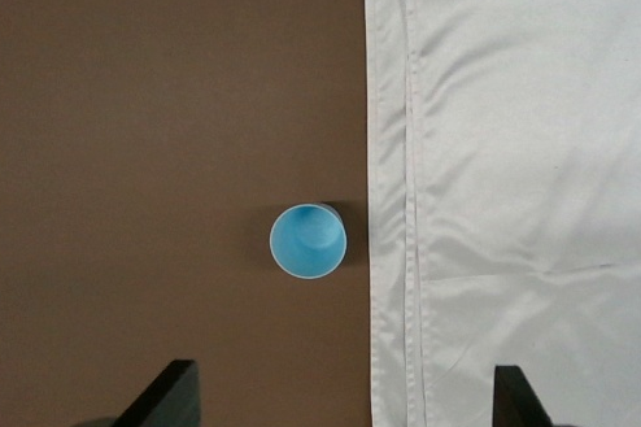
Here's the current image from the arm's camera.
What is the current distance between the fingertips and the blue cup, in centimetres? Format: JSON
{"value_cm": 43.0}
